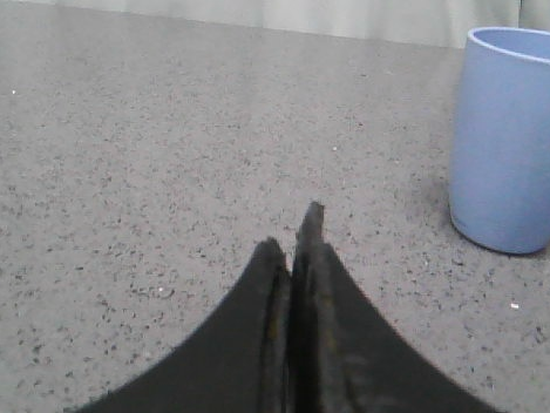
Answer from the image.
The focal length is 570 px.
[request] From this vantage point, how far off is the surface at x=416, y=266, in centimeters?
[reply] 28.7
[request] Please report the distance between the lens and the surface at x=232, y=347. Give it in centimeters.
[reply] 7.8
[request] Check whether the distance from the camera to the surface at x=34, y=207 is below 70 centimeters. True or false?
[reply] true
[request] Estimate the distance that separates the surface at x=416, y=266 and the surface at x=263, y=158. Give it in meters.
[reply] 0.137
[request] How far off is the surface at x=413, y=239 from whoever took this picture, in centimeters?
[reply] 31.0
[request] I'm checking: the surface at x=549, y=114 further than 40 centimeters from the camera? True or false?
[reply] false
